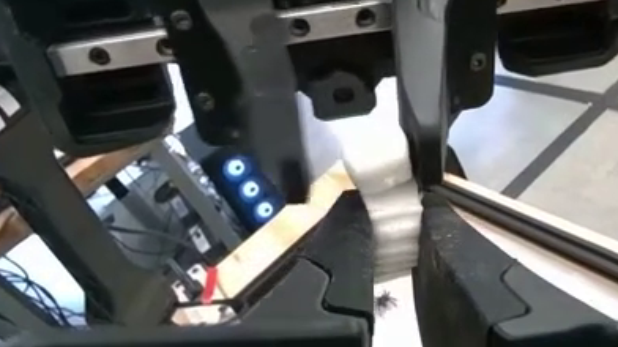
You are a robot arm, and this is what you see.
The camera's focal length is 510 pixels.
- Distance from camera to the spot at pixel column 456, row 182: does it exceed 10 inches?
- yes
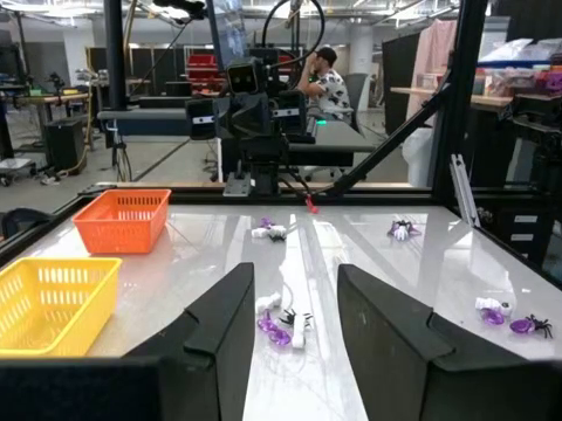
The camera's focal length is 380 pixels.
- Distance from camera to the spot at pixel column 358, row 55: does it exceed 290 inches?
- no
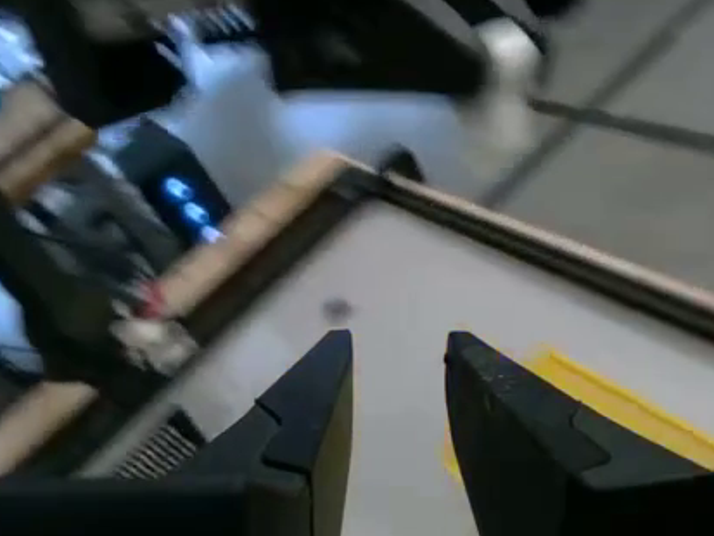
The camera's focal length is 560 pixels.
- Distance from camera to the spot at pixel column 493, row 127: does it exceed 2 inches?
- yes
